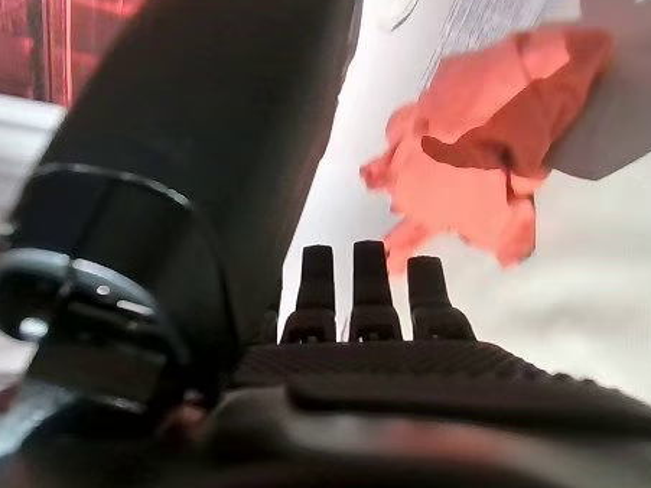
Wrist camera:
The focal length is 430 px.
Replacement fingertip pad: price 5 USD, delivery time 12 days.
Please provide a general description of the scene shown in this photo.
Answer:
The photo shows a close view past black robotic hardware, with several dark finger-like parts pointing upward near the centre. Beyond them, a crumpled orange-red item that looks like soft fabric appears against a pale background, beside a plain grey shape at the right edge. A reddish area is visible in the upper left corner.
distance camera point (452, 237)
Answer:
about 44.2 cm
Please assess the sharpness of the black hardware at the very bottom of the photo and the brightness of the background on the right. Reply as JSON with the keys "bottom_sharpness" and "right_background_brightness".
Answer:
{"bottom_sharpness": "blurry", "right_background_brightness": "bright"}
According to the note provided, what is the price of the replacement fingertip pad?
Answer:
The replacement fingertip pad is priced at 5 USD.
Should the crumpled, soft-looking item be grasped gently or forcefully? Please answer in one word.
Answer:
Gently
